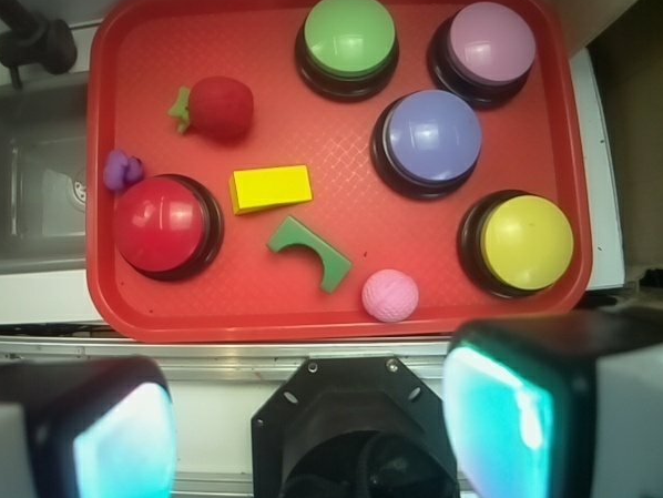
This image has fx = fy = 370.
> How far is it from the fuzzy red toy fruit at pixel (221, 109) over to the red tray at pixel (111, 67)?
120 mm
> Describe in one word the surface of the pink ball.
Textured
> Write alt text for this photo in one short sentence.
A red tray holds five colorful push buttons, toy blocks, a red toy fruit and a pink ball.
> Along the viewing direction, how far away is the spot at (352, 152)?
312 mm
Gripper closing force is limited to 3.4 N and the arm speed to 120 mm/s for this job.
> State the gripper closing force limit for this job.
3.4 N
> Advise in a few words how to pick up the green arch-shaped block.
Grip it across its narrow width.
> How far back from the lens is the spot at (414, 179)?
293 mm
